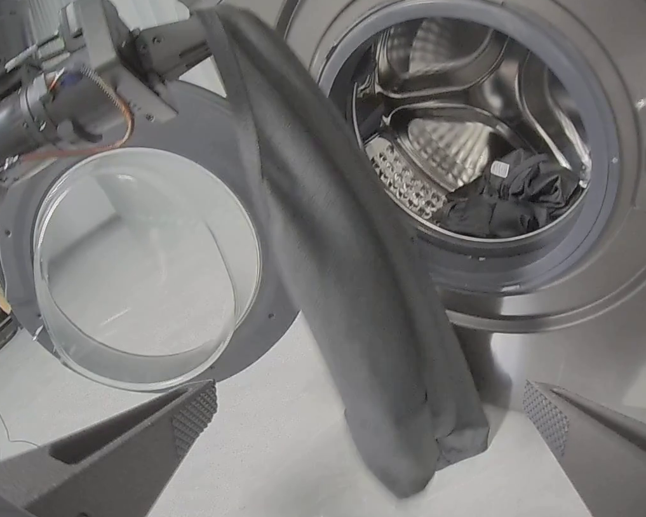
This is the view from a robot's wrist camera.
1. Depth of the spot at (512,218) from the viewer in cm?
37.4
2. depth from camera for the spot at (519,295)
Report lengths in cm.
33.8
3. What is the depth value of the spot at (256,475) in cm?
60.8
